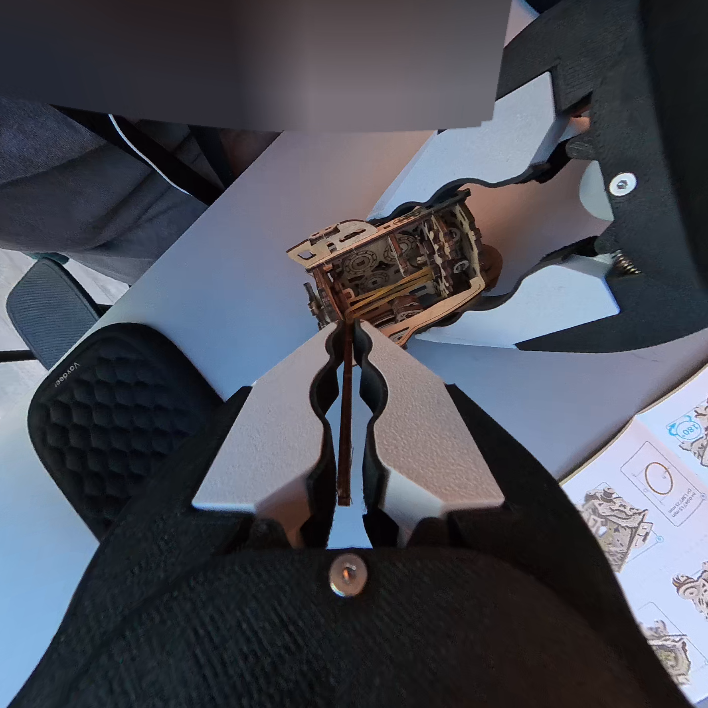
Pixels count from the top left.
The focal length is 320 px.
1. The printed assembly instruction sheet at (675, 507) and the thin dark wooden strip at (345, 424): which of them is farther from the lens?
The printed assembly instruction sheet
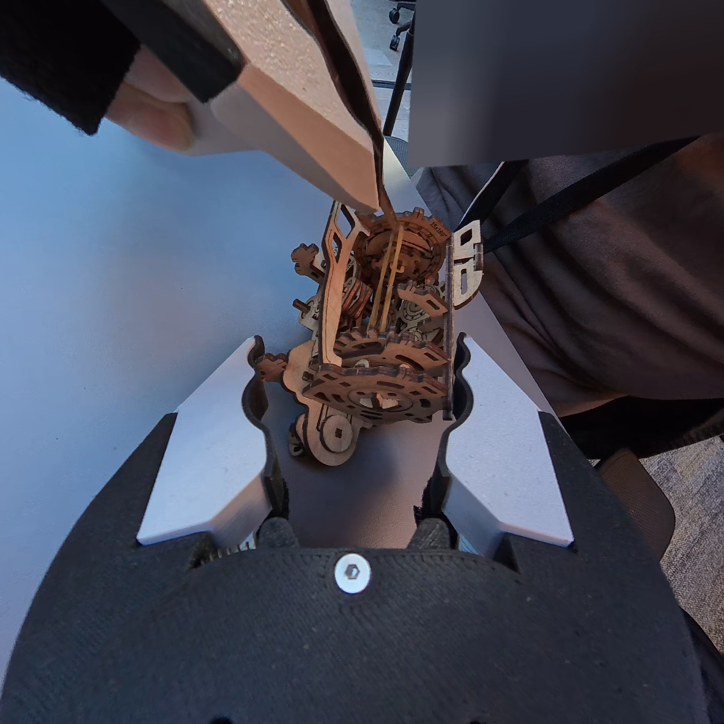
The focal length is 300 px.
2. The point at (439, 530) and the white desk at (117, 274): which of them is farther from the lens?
The white desk at (117, 274)
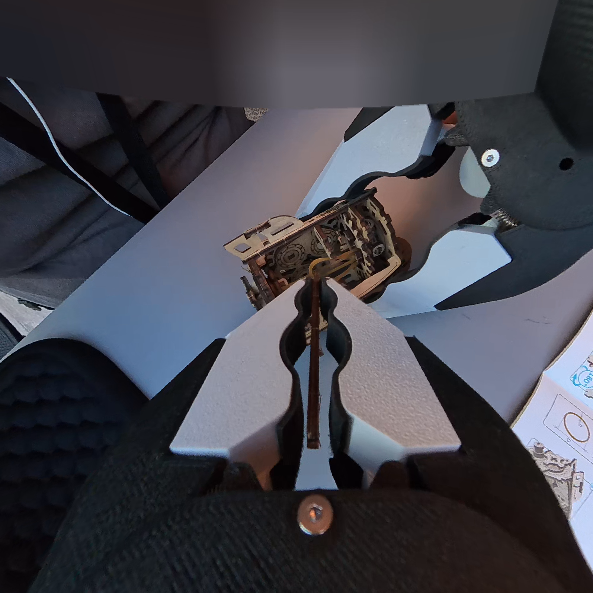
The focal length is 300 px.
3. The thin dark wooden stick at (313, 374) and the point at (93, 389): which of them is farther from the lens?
The point at (93, 389)
